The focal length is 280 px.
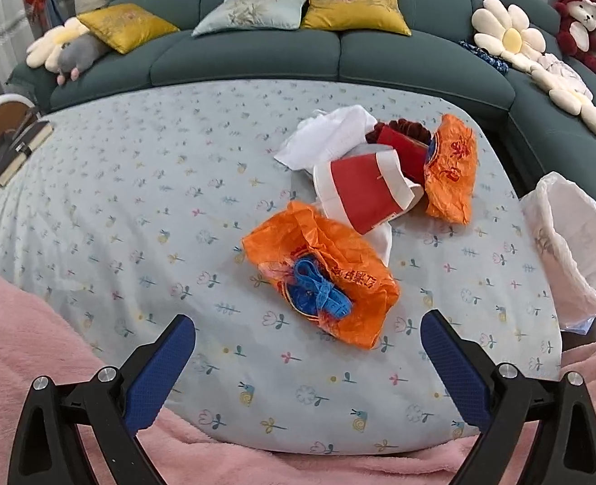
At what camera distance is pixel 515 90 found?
0.716 meters

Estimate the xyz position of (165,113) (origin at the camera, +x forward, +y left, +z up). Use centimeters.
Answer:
(44.4, 25.3, 24.1)

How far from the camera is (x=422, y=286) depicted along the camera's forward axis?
0.261 m

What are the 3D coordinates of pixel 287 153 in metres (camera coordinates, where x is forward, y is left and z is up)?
(0.364, 0.014, 0.120)

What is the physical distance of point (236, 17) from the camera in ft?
2.560

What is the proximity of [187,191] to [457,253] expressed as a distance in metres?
0.336

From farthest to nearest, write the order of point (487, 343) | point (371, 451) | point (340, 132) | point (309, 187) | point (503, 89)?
1. point (503, 89)
2. point (309, 187)
3. point (340, 132)
4. point (487, 343)
5. point (371, 451)

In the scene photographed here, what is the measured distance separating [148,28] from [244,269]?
4.475ft

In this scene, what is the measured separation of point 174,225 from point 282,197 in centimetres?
13.3

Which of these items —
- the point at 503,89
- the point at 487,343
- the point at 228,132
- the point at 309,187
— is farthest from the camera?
the point at 503,89

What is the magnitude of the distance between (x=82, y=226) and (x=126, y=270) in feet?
0.409

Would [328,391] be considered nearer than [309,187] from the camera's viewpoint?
Yes

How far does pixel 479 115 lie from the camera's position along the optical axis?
81.4 centimetres

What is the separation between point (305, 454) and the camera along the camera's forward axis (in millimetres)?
186

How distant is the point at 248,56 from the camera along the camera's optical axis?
0.766 metres

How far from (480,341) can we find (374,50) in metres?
0.914

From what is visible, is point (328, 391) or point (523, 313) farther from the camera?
point (523, 313)

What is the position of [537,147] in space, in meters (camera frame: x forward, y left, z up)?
(0.606, -0.768, 0.295)

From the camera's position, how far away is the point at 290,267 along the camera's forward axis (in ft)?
0.830

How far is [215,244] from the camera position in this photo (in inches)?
11.38

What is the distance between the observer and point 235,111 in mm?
435

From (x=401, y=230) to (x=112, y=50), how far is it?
1449 millimetres

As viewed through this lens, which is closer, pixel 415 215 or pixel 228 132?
pixel 415 215
